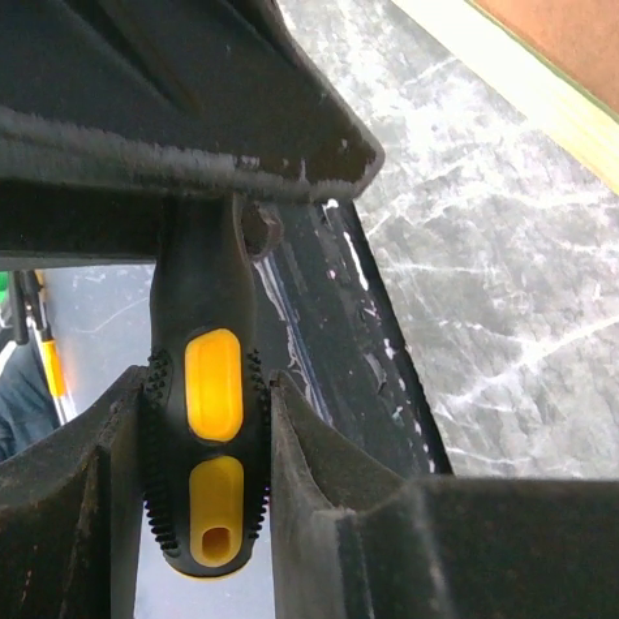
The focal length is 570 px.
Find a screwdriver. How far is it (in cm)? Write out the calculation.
Location: (215, 391)
Endpoints: (144, 389), (265, 386)
Apparent span = sqrt((265 - 144)^2 + (389 - 386)^2) = 121 px
Physical span: about 2.5 cm
Depth = focal length * physical span / apparent span = 570 * 2.5 / 121 = 11.8 cm
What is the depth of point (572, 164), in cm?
20.1
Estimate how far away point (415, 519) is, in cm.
3.2
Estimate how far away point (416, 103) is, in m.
0.246
